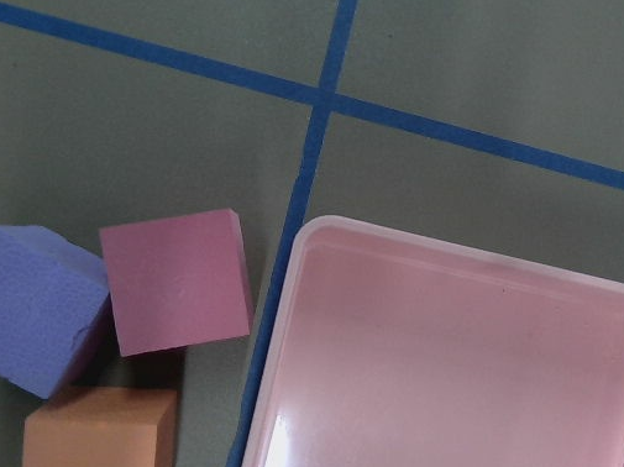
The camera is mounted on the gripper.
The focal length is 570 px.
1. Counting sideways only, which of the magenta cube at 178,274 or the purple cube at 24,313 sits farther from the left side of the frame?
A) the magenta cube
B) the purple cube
A
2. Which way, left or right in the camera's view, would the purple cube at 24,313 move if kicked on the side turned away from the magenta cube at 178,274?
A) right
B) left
A
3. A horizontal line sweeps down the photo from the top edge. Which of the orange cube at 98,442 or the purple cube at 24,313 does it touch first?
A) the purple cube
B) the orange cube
A
